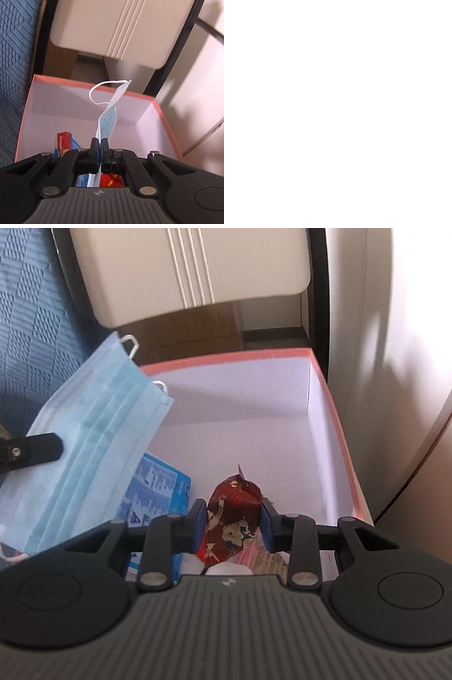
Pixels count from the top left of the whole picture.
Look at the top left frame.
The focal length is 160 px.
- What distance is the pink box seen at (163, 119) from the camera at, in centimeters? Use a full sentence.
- The camera is separated from the pink box seen at (163, 119) by 38.7 cm.
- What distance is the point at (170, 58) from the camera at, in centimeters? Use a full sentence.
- The camera is separated from the point at (170, 58) by 40.5 cm.
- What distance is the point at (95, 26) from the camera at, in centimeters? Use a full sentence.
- The camera is separated from the point at (95, 26) by 30.2 cm.
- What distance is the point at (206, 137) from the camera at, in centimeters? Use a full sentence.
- The camera is separated from the point at (206, 137) by 41.2 cm.
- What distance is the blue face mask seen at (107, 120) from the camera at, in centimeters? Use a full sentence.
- The camera is separated from the blue face mask seen at (107, 120) by 18.1 cm.
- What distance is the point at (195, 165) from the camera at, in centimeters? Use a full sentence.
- The camera is separated from the point at (195, 165) by 43.2 cm.
